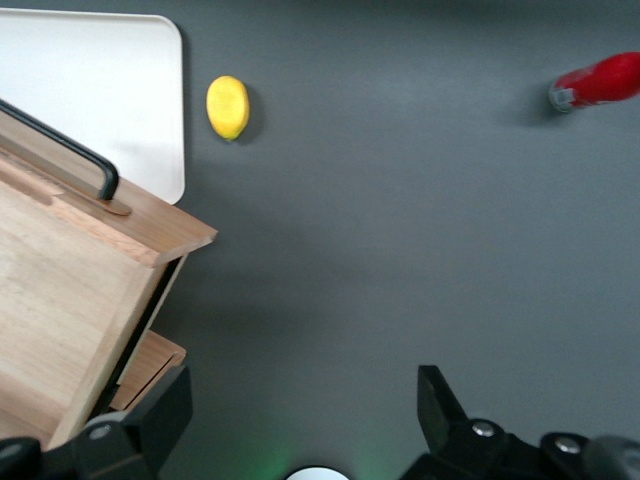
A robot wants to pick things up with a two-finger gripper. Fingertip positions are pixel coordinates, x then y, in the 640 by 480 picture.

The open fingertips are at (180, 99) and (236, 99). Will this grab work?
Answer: No

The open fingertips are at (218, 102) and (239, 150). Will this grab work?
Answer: No

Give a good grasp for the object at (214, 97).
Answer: [[201, 111], [262, 108]]

